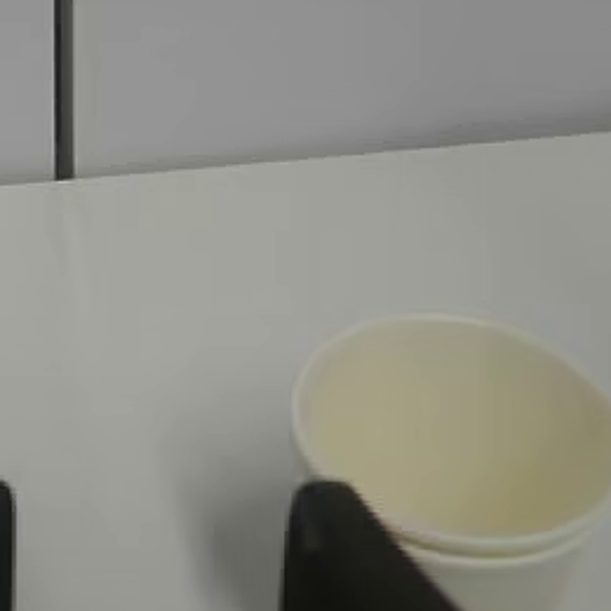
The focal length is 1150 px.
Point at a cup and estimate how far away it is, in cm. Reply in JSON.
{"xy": [471, 438], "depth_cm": 28.3}
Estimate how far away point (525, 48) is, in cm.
53.9
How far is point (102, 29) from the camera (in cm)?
48.3
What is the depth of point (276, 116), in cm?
52.6
